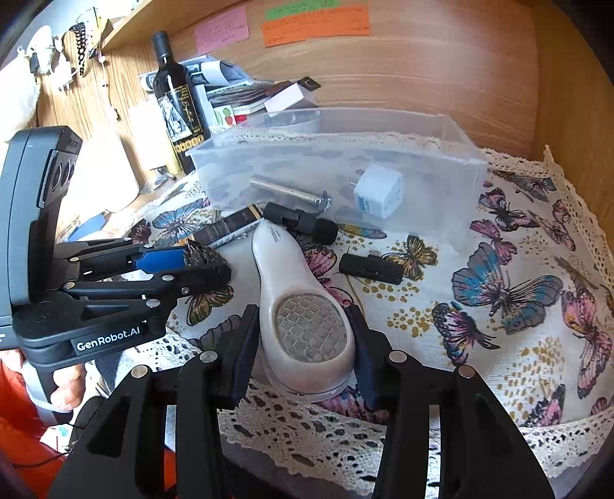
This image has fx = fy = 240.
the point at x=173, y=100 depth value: 28 cm
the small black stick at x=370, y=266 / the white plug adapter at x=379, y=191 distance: 5 cm
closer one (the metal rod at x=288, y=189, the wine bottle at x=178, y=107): the metal rod
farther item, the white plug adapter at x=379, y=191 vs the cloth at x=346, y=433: the white plug adapter
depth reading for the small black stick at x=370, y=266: 16 cm
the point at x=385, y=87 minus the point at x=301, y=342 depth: 23 cm
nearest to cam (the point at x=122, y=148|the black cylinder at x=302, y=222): the black cylinder at x=302, y=222
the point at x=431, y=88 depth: 28 cm
